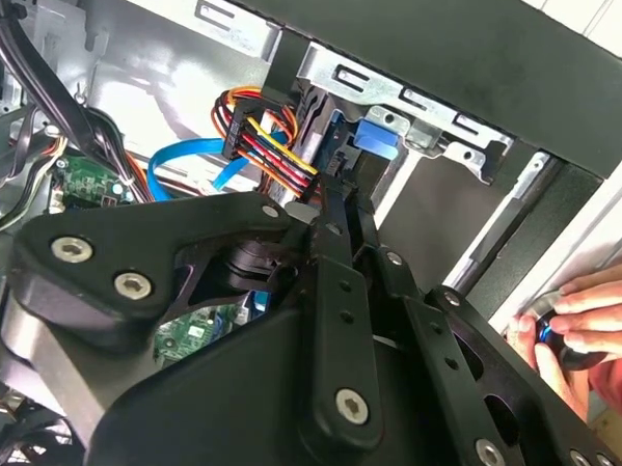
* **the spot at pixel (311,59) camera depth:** 0.13 meters
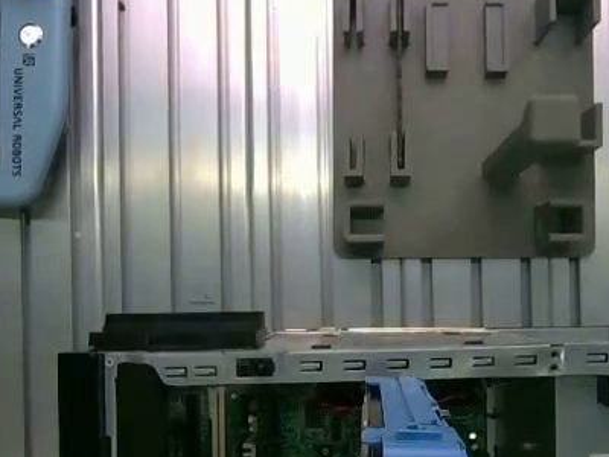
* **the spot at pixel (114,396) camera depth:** 0.32 meters
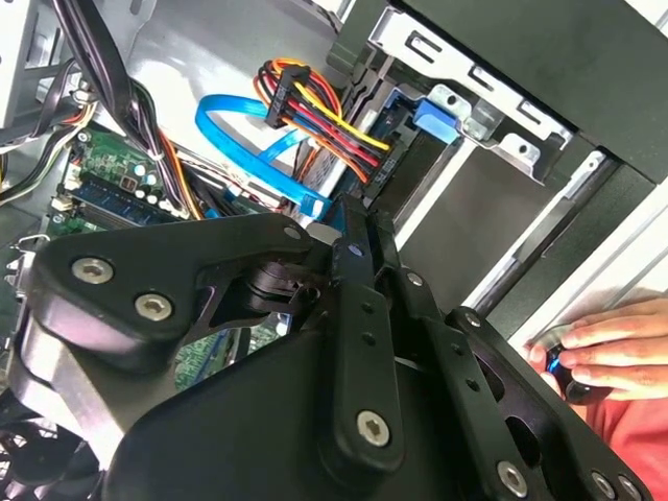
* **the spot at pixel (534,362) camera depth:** 0.40 meters
